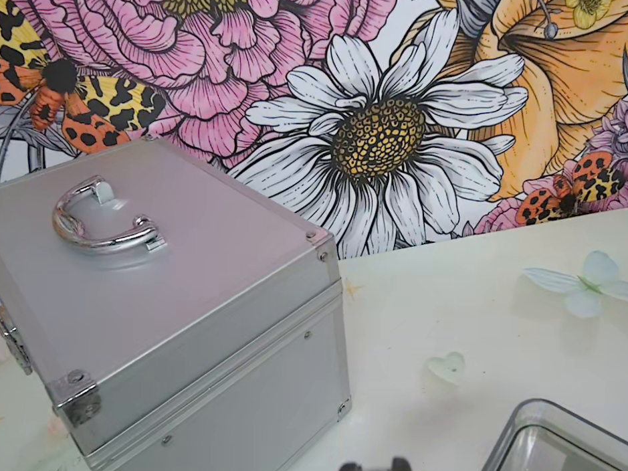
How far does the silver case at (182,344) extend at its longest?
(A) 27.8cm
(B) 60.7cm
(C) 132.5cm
A
